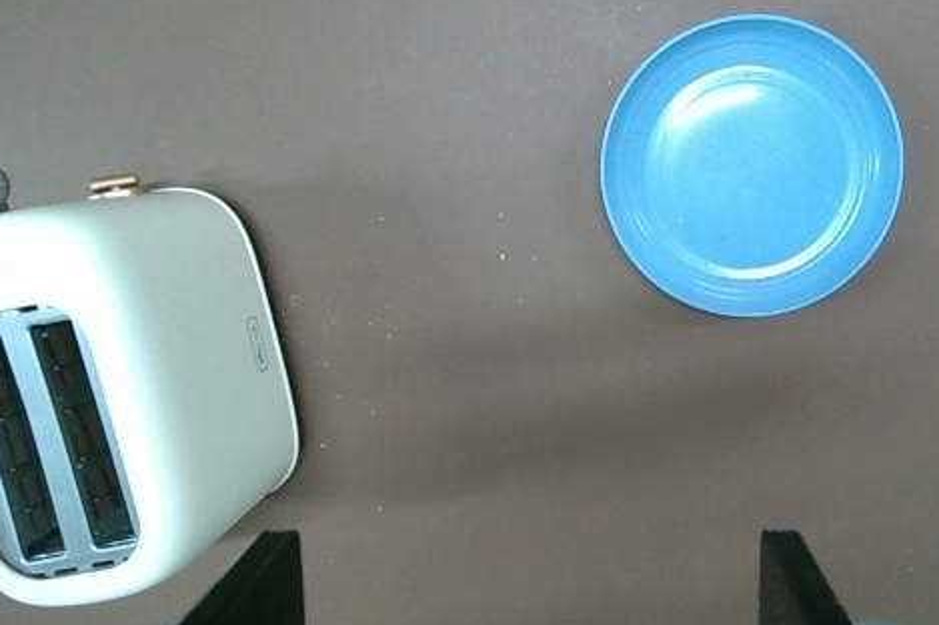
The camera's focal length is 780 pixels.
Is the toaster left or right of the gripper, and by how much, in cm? Left 23.7cm.
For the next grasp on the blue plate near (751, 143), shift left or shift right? Right.
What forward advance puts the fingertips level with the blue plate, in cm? ~37.1cm.
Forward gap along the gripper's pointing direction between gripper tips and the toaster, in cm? ~24.1cm.
